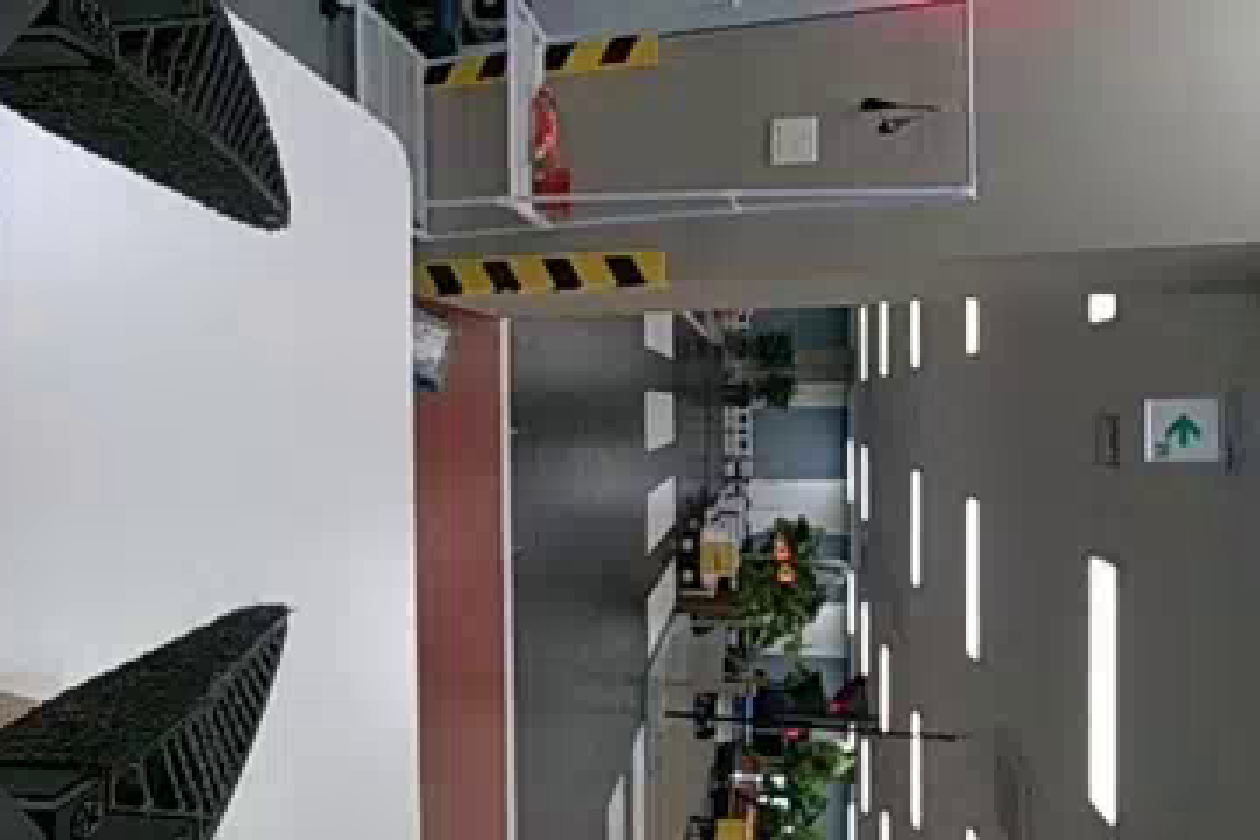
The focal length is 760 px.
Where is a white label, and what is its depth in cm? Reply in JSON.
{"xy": [1184, 421], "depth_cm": 266.4}
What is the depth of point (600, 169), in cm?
220.8
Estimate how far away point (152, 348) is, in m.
0.405
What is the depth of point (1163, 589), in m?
3.144
